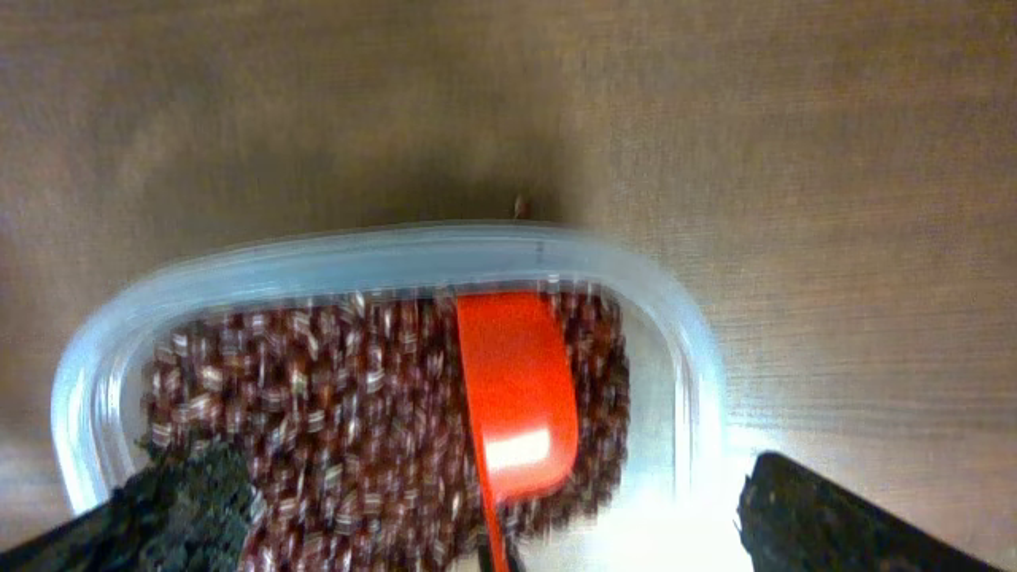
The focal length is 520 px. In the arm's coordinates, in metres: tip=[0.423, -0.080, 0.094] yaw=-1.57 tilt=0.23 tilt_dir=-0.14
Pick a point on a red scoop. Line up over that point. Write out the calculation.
Red scoop: pixel (517, 390)
Where the gripper would land: (499, 395)
Error right in the image ≈ 0.004 m
Error up in the image ≈ 0.001 m
Image right, in the arm's axes = (cos(yaw), sin(yaw)) = (cos(-1.57), sin(-1.57)) = (0.001, -1.000)
Image up, in the arm's axes = (-sin(yaw), cos(yaw)) = (1.000, 0.001)
Move = error right * image right + error up * image up = 0.004 * (0.001, -1.000) + 0.001 * (1.000, 0.001) = (0.001, -0.004) m
Goal = tip + move = (0.423, -0.080) + (0.001, -0.004) = (0.424, -0.084) m
Distance to move = sqrt(0.001^2 + (-0.004)^2) = 0.004 m
Lined up before the move (within 0.02 m)? 0.004 < 0.02, so yes
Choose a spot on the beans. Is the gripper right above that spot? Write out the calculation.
Beans: pixel (318, 415)
Where the gripper would land: (499, 395)
Error right in the image ≈ -0.050 m
Error up in the image ≈ -0.011 m
Image right, in the arm's axes = (cos(yaw), sin(yaw)) = (cos(-1.57), sin(-1.57)) = (0.001, -1.000)
Image up, in the arm's axes = (-sin(yaw), cos(yaw)) = (1.000, 0.001)
Move = error right * image right + error up * image up = -0.050 * (0.001, -1.000) + (-0.011) * (1.000, 0.001) = (-0.011, 0.050) m
Goal = tip + move = (0.423, -0.080) + (-0.011, 0.050) = (0.412, -0.030) m
Distance to move = sqrt((-0.011)^2 + 0.050^2) = 0.051 m
Lined up (within 0.02 m)? 0.051 >= 0.02, so no
